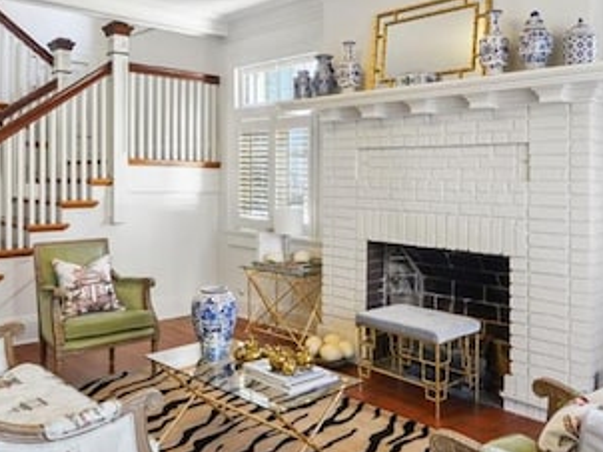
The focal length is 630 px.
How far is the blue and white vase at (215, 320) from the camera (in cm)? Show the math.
Edges: (212, 286), (220, 362)
True span ≈ 39.2 cm
Span in pixels = √((220 − 212)² + (362 − 286)²) = 76 px
Distance = focal length × true span / span in pixels = 630 × 39.2 / 76 = 324.9 cm
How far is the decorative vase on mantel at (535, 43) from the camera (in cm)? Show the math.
Edges: (535, 10), (535, 68)
True span ≈ 32.9 cm
Span in pixels = 68 − 10 = 58 px
Distance = focal length × true span / span in pixels = 630 × 32.9 / 58 = 357.4 cm
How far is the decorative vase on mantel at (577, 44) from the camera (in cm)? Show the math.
Edges: (578, 17), (578, 64)
True span ≈ 25.3 cm
Span in pixels = 64 − 17 = 47 px
Distance = focal length × true span / span in pixels = 630 × 25.3 / 47 = 339.1 cm
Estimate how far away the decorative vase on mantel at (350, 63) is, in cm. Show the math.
Edges: (348, 40), (351, 92)
True span ≈ 38.1 cm
Span in pixels = √((351 − 348)² + (92 − 40)²) = 52 px
Distance = focal length × true span / span in pixels = 630 × 38.1 / 52 = 461.6 cm
